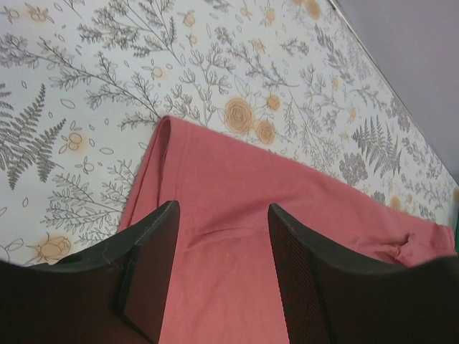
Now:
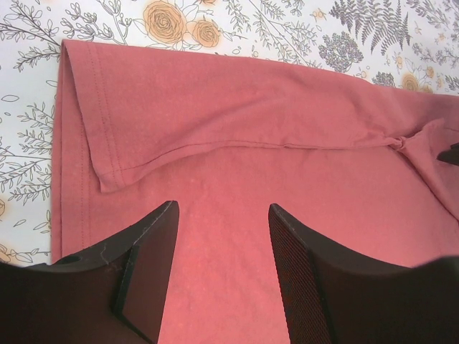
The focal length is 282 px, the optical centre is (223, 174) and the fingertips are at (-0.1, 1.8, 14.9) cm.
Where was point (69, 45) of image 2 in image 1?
[172, 121]
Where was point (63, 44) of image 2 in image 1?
[166, 118]
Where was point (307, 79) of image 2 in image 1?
[329, 186]
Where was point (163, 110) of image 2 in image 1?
[221, 189]
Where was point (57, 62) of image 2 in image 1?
[151, 129]
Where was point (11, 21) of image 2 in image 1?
[128, 88]
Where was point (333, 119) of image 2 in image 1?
[342, 223]
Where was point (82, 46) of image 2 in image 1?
[181, 124]
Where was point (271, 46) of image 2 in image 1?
[308, 153]
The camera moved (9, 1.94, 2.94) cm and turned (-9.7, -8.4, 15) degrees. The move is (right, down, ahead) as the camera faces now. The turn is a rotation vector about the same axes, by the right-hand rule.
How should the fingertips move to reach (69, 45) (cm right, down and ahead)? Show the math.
Same point in image 1: (172, 121)
Lens distortion: small
Without the rotation = (172, 121) rotated by (9.7, 8.4, -15) degrees = (194, 82)
Parallax in x = 194 − 69 = 125 px
Pixels from centre = 194 − 223 = -29 px
Depth = (focal length × move right − pixels from centre × move ahead) ÷ parallax = (282 × 9 − (-29) × 2.94) ÷ 125 = (2538 − (-85.26)) ÷ 125 = 2623.26 ÷ 125 = 21.0 cm
Right of the camera ≈ -11.6 cm
Down from the camera ≈ -9.8 cm
Offset = (right, down, depth) − fingertips = (-11.6, -9.8, 21.0) − (-0.1, 1.8, 14.9) = (-11.5, -11.6, 6.1) cm
Would closing now pinch that exact spot? no
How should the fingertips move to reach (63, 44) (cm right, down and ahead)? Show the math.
Same point in image 1: (166, 118)
Lens distortion: small
Without the rotation = (166, 118) rotated by (9.7, 8.4, -15) degrees = (187, 81)
Parallax in x = 187 − 63 = 124 px
Pixels from centre = 187 − 223 = -36 px
Depth = (focal length × move right − pixels from centre × move ahead) ÷ parallax = (282 × 9 − (-36) × 2.94) ÷ 124 = (2538 − (-105.84)) ÷ 124 = 2643.84 ÷ 124 = 21.3 cm
Right of the camera ≈ -12.3 cm
Down from the camera ≈ -10.0 cm
Offset = (right, down, depth) − fingertips = (-12.3, -10.0, 21.3) − (-0.1, 1.8, 14.9) = (-12.2, -11.8, 6.4) cm
Would closing now pinch that exact spot? no
